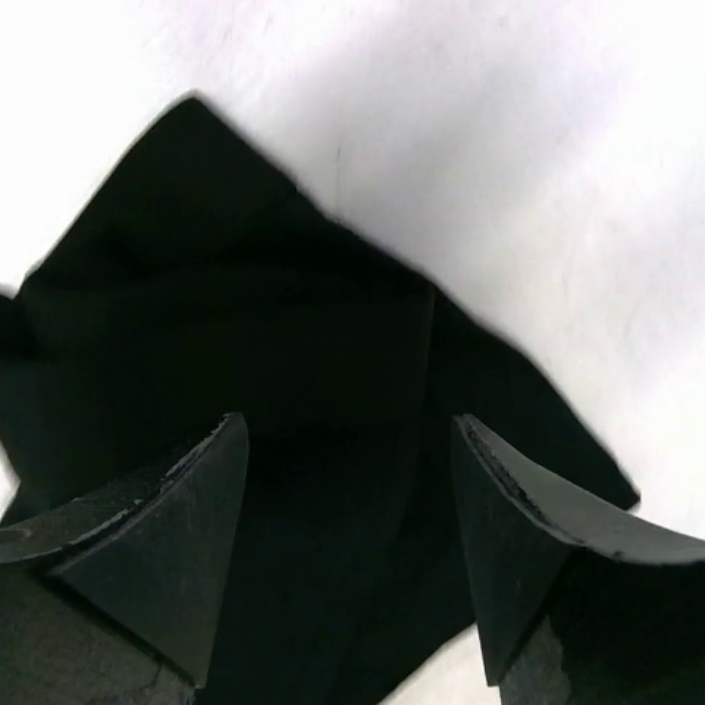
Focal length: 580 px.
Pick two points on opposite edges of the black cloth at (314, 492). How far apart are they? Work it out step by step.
Actual span ≈ 19.6 cm
Edges: (69, 229), (448, 636)
Apparent span = √((448 - 69)² + (636 - 229)²) = 556 px
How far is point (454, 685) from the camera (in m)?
0.24
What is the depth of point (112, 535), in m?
0.08
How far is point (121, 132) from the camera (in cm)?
16.9
